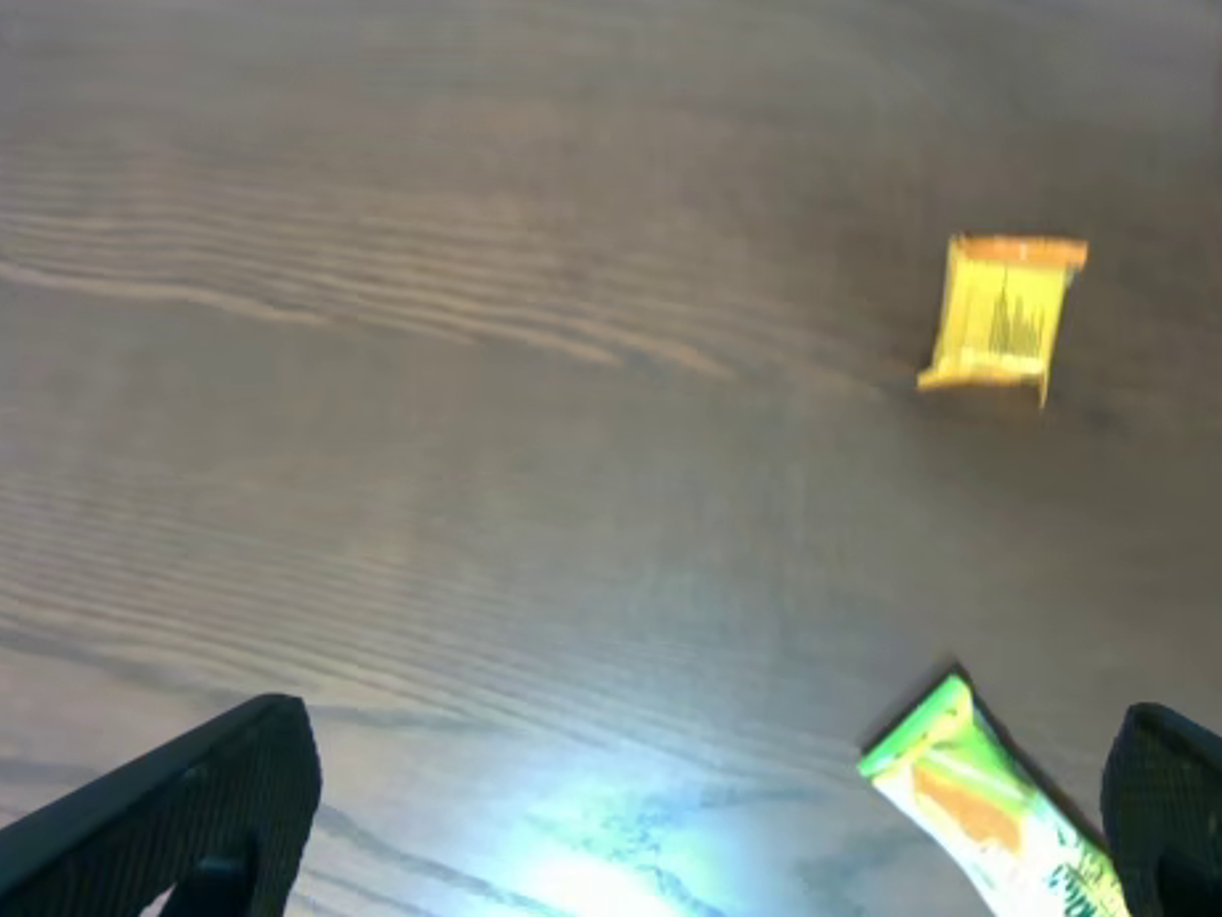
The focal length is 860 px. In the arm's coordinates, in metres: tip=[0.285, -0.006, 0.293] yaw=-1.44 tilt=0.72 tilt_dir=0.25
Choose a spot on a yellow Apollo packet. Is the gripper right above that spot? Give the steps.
Yellow Apollo packet: at (1005, 271)
Going straight down, the gripper lands at: (764, 686)
Error right in the picture ≈ 0.111 m
Error up in the picture ≈ 0.185 m
Picture right, in the arm's axes = (cos(yaw), sin(yaw)) = (cos(-1.44), sin(-1.44)) = (0.130, -0.991)
Picture up, in the arm's axes = (-sin(yaw), cos(yaw)) = (0.991, 0.130)
Move = error right × picture right + error up × picture up = 0.111 × (0.130, -0.991) + 0.185 × (0.991, 0.130) = (0.198, -0.086) m
Target = tip + move = (0.285, -0.006) + (0.198, -0.086) = (0.483, -0.092) m
Distance to move = √(0.198² + (-0.086)²) = 0.216 m
Lined up (within 0.02 m)? 0.216 ≥ 0.02, so no
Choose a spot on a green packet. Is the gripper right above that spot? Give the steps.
Green packet: at (942, 767)
Going straight down, the gripper lands at: (764, 686)
Error right in the picture ≈ 0.074 m
Error up in the picture ≈ -0.031 m
Picture right, in the arm's axes = (cos(yaw), sin(yaw)) = (cos(-1.44), sin(-1.44)) = (0.130, -0.991)
Picture up, in the arm's axes = (-sin(yaw), cos(yaw)) = (0.991, 0.130)
Move = error right × picture right + error up × picture up = 0.074 × (0.130, -0.991) + (-0.031) × (0.991, 0.130) = (-0.021, -0.077) m
Target = tip + move = (0.285, -0.006) + (-0.021, -0.077) = (0.264, -0.083) m
Distance to move = √((-0.021)² + (-0.077)²) = 0.080 m
Lined up (within 0.02 m)? 0.080 ≥ 0.02, so no
